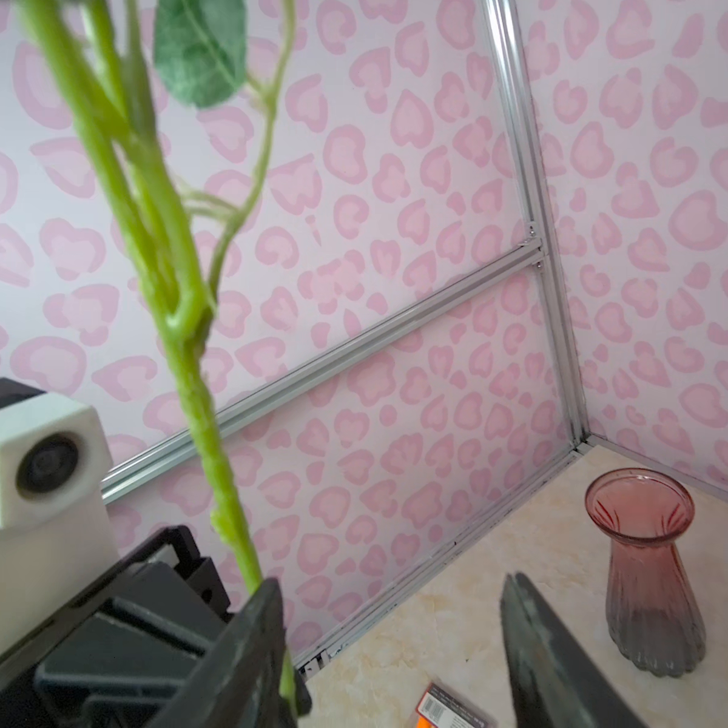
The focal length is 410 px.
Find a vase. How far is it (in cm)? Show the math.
Pixel: (639, 504)
Endpoints: (633, 468), (671, 676)
Size in pixels = √((671 - 633)² + (676 - 468)²) = 211 px
Actual size ≈ 22.6 cm
Depth = focal length × actual size / size in pixels = 410 × 22.6 / 211 = 43.9 cm
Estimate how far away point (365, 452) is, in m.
0.70
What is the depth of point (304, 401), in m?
0.63
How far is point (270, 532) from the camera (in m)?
0.65
